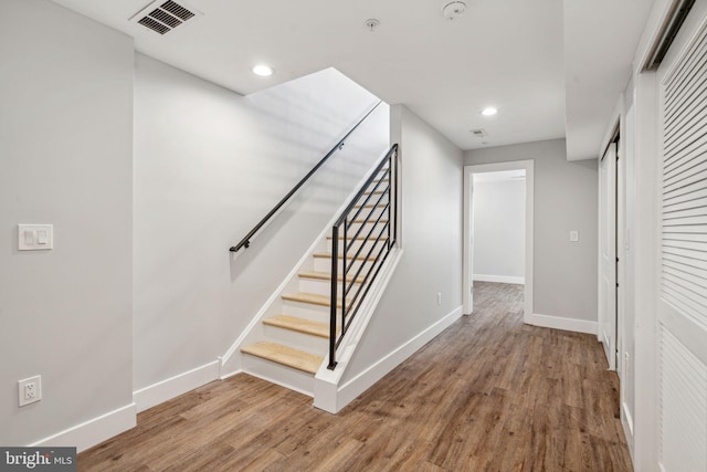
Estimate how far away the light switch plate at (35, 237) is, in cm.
160.7
